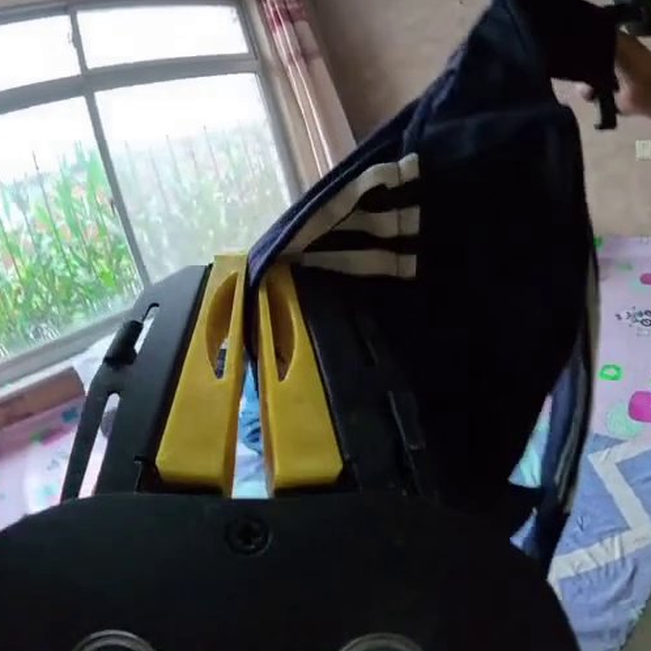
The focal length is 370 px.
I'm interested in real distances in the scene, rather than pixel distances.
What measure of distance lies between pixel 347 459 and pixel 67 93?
2243 millimetres

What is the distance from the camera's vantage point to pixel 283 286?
0.105m

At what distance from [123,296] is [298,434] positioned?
6.659 feet

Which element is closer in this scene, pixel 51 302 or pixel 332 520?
pixel 332 520

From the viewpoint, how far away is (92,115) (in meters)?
1.480

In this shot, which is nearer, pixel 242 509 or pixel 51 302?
pixel 242 509

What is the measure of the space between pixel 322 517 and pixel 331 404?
2.8cm

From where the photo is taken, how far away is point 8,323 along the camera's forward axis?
1.402 meters

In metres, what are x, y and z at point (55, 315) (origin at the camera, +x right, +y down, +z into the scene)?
(-1.368, 0.003, 1.562)

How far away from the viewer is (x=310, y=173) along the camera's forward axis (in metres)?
2.307

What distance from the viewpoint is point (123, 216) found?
1.709m

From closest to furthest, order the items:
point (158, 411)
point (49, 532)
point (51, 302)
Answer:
point (49, 532) < point (158, 411) < point (51, 302)

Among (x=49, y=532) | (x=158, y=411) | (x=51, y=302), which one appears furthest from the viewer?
(x=51, y=302)

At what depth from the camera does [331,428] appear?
0.249 ft

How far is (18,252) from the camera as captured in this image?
1383mm

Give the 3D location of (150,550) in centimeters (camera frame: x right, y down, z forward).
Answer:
(-2.4, 3.6, 4.7)

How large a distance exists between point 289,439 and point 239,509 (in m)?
0.020

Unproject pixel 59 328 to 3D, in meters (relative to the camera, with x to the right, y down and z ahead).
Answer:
(-1.356, 0.070, 1.586)

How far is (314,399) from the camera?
0.264 feet

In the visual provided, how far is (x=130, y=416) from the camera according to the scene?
0.069 meters

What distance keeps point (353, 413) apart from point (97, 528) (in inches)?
2.09

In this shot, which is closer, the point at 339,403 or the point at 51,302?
the point at 339,403

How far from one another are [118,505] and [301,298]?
0.226ft
